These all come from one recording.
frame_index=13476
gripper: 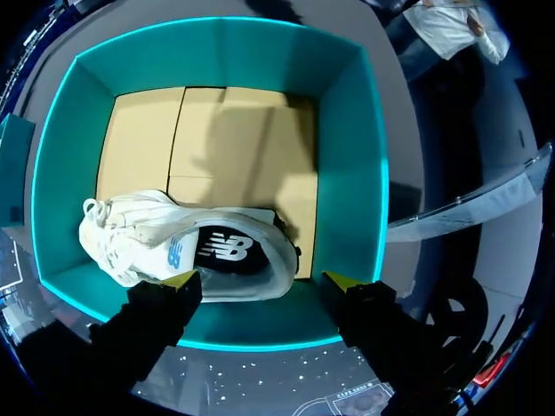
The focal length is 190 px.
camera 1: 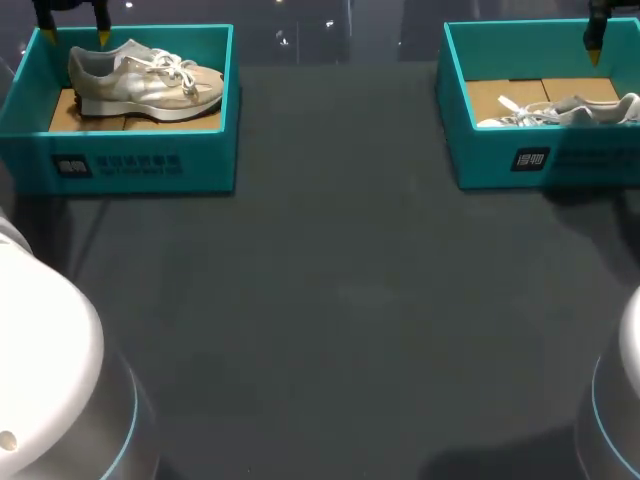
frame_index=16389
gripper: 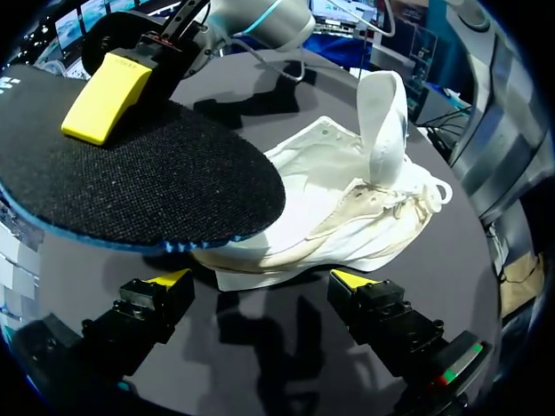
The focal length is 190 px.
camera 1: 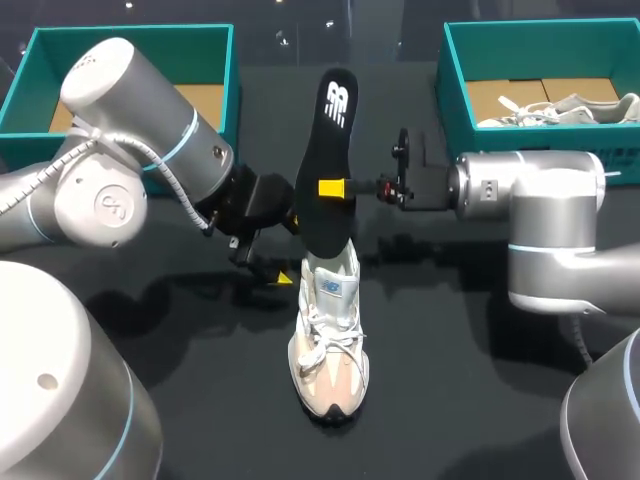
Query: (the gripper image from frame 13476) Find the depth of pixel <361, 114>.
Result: 6.2 inches
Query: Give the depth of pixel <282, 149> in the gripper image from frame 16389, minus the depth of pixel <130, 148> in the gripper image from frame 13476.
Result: -2.9 inches
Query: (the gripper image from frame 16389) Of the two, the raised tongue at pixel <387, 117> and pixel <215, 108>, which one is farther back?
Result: Pixel <215, 108>
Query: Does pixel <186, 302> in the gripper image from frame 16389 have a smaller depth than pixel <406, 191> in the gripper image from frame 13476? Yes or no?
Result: Yes
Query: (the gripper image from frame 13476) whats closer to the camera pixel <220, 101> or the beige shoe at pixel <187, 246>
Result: The beige shoe at pixel <187, 246>
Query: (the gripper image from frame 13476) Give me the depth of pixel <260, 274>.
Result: 8.0 inches
